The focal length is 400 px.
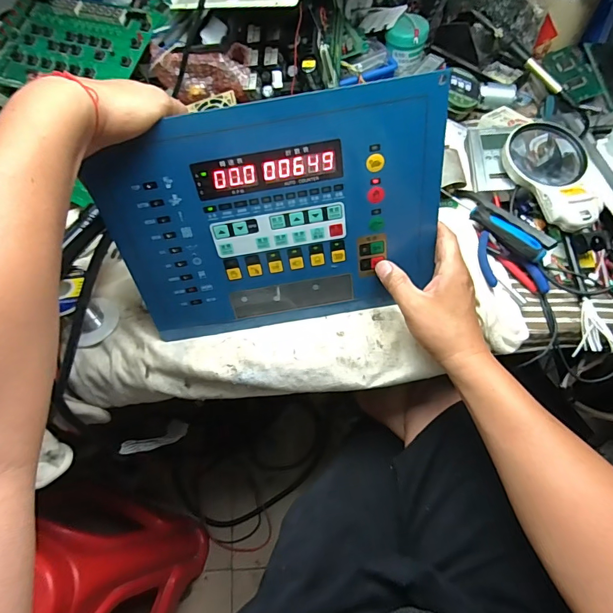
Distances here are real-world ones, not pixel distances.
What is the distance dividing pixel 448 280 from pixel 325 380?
0.168m

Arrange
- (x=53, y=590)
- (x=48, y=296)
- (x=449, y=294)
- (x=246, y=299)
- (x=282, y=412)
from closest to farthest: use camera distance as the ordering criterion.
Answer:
1. (x=48, y=296)
2. (x=449, y=294)
3. (x=246, y=299)
4. (x=53, y=590)
5. (x=282, y=412)

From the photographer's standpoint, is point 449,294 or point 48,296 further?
point 449,294

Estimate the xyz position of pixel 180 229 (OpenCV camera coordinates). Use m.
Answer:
(-0.117, -0.072, 0.371)

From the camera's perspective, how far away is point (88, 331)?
45.2 centimetres

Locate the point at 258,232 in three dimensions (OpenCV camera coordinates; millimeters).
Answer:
(-45, -70, 382)

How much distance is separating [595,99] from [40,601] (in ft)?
3.257

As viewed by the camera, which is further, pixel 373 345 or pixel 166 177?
pixel 373 345

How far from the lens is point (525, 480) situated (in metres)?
0.317

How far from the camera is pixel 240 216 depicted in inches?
14.56

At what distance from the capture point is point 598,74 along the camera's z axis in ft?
1.812

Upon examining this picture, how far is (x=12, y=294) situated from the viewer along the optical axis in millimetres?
186

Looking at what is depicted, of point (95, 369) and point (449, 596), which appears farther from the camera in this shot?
point (95, 369)

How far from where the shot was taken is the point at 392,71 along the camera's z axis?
0.582 metres

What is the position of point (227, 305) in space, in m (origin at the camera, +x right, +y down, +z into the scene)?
(-0.086, -0.001, 0.433)

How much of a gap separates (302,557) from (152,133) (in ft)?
1.386

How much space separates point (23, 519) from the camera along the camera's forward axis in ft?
0.553

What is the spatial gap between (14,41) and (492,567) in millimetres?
831

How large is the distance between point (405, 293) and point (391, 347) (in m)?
0.079

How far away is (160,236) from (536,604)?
48.9 cm

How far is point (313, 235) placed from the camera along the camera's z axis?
1.272ft

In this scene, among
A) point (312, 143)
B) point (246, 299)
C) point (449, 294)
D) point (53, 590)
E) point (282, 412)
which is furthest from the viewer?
point (282, 412)

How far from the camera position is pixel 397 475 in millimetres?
497
